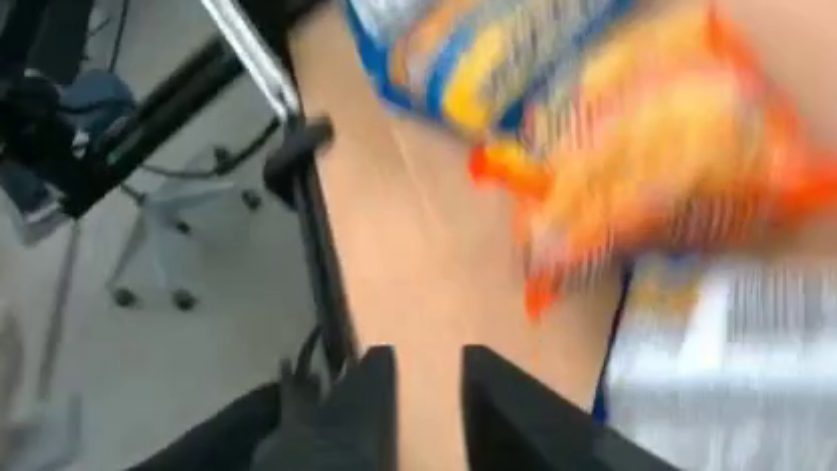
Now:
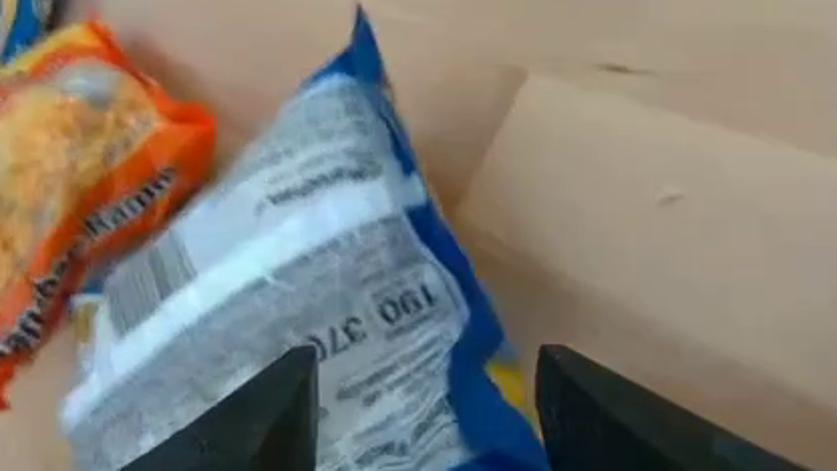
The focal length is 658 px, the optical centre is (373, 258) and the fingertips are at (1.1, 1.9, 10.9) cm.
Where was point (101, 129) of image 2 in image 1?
[742, 146]
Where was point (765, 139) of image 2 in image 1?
out of view
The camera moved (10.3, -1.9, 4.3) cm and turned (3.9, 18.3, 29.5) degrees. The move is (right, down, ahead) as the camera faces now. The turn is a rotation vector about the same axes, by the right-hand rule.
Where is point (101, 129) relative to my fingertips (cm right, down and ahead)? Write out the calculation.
Same point in image 1: (742, 146)
Lens distortion: small
Corrected for the turn = (742, 146) rotated by (-3.9, -18.3, -29.5) degrees = (428, 100)
Disparity in x = 428 - 101 = 327 px
Pixels from centre = 428 - 373 = 55 px
Depth = (focal length * move right - pixels from centre * move ahead) / disparity = (658 * 10.3 - 55 * 4.3) / 327 = (6777.4 - 236.5) / 327 = 6540.9 / 327 = 20.0 cm
Right of the camera = (x - centre x) * depth / focal length = (101 - 373) * 20.0 / 658 = -8.3 cm
Down from the camera = (y - centre y) * depth / focal length = (129 - 258) * 20.0 / 658 = -3.9 cm
From the fingertips = (right, down, depth) - fingertips = (-8.3, -3.9, 20.0) - (1.1, 1.9, 10.9) = (-9.4, -5.8, 9.1) cm
Between the fingers? no
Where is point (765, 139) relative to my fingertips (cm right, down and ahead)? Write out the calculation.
Same point in image 1: out of view, so can't triangulate
Depth by eye ≈ 12.8 cm
Right of the camera = (x - centre x) * depth / focal length = (765 - 373) * 12.8 / 658 = 7.6 cm
Down from the camera = (y - centre y) * depth / focal length = (139 - 258) * 12.8 / 658 = -2.3 cm
From the fingertips = (right, down, depth) - fingertips = (7.6, -2.3, 12.8) - (1.1, 1.9, 10.9) = (6.5, -4.2, 1.9) cm
Between the fingers? no
